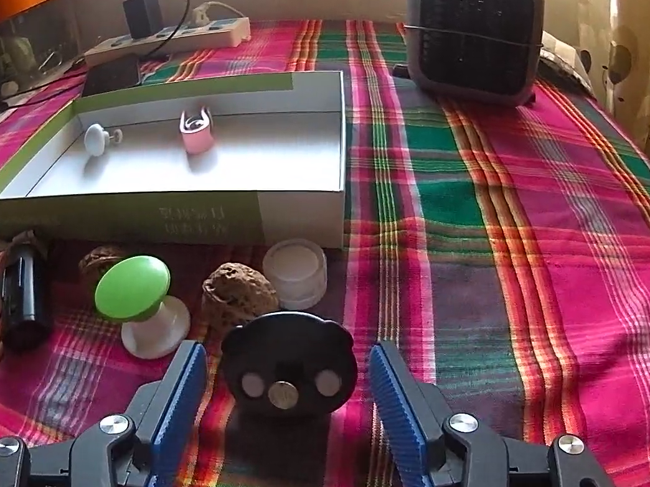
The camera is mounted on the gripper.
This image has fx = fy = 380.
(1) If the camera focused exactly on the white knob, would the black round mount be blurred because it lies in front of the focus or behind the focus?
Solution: in front of the focus
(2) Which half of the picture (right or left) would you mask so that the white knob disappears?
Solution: left
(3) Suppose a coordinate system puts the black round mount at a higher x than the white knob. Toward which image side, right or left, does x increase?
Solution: right
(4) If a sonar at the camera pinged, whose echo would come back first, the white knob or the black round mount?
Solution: the black round mount
